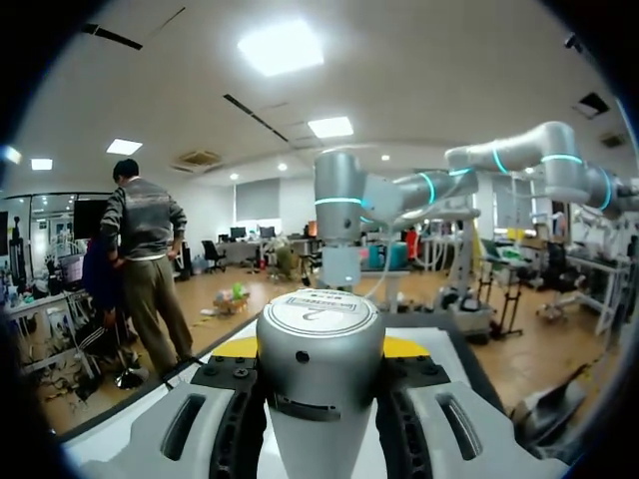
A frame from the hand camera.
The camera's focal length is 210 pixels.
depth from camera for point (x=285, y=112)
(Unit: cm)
That's 238.5 cm.
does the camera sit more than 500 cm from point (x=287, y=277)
No
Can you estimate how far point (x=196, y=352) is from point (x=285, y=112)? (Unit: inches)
Roughly 117.7 in in a straight line.
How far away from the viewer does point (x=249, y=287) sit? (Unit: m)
Roughly 3.660 m.
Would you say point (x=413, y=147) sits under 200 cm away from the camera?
No
